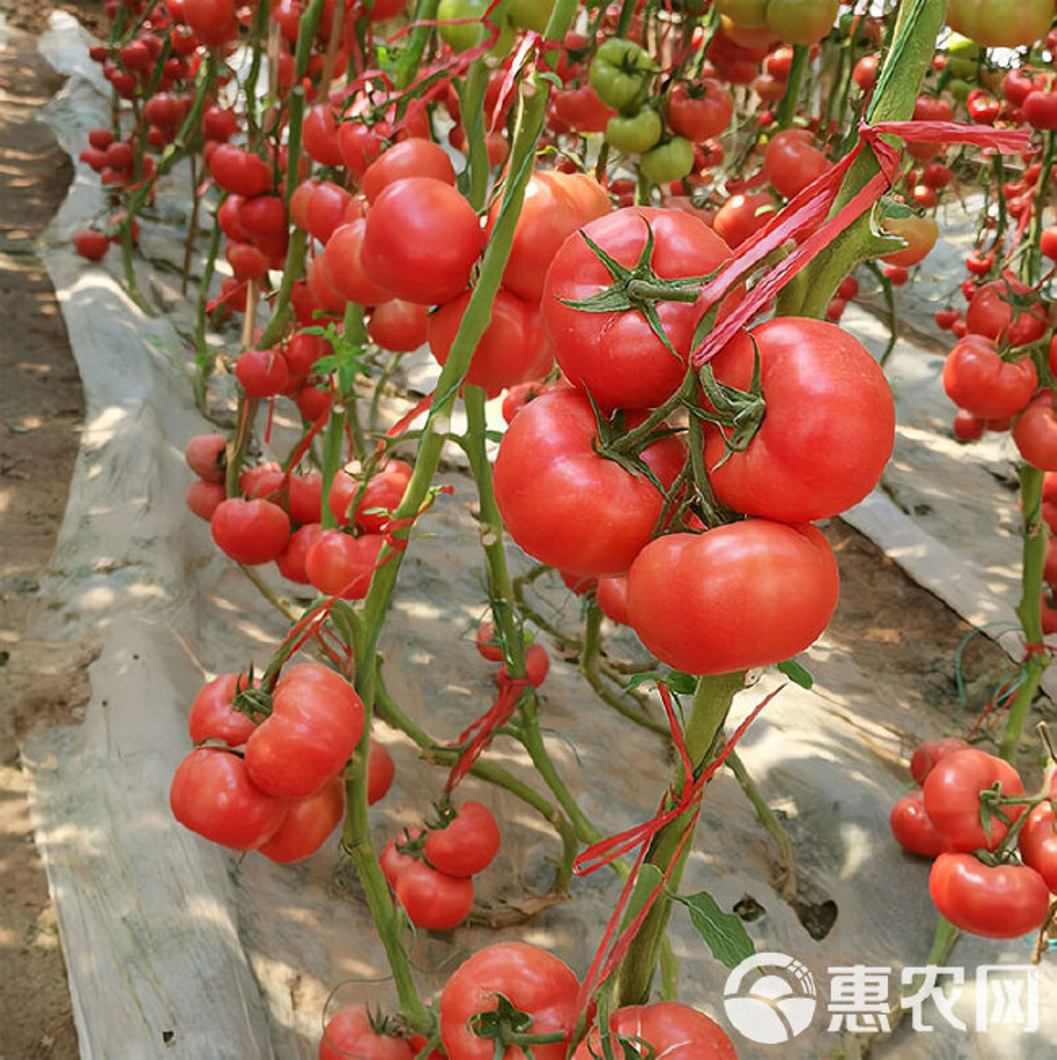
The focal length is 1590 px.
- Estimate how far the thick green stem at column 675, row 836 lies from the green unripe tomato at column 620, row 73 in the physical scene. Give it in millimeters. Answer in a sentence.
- I get 802 mm.
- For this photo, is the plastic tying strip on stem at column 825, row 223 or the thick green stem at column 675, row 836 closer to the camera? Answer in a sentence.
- That's the plastic tying strip on stem.
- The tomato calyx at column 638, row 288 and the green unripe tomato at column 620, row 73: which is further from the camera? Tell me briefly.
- Looks like the green unripe tomato.
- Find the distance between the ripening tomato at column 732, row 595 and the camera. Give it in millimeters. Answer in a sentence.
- Its depth is about 574 mm.
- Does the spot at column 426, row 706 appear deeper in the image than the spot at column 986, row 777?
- yes
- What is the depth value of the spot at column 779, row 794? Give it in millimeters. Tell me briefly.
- Close to 1711 mm.
